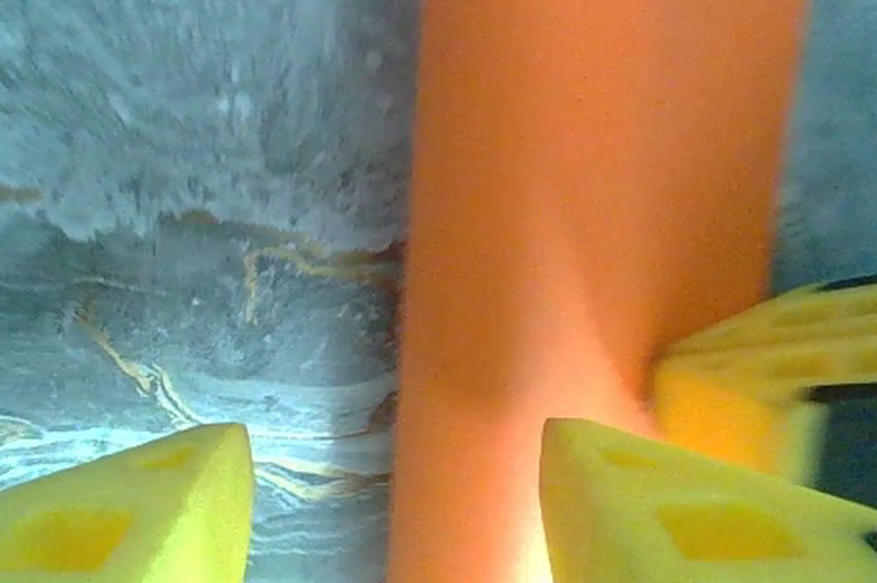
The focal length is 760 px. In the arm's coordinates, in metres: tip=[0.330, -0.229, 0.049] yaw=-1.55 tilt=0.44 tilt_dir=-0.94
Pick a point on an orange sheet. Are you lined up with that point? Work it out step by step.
Orange sheet: at (540, 273)
Going straight down, the gripper lands at: (318, 354)
Gap right in the picture ≈ 0.037 m
Gap up in the picture ≈ 0.011 m
Picture right, in the arm's axes = (cos(yaw), sin(yaw)) = (cos(-1.55), sin(-1.55)) = (0.021, -1.000)
Picture up, in the arm's axes = (-sin(yaw), cos(yaw)) = (1.000, 0.021)
Move = gap right × picture right + gap up × picture up = 0.037 × (0.021, -1.000) + 0.011 × (1.000, 0.021) = (0.012, -0.037) m
Goal = tip + move = (0.330, -0.229) + (0.012, -0.037) = (0.342, -0.266) m
Length of the move = √(0.012² + (-0.037)²) = 0.039 m
Lined up (within 0.02 m)? 0.039 ≥ 0.02, so no
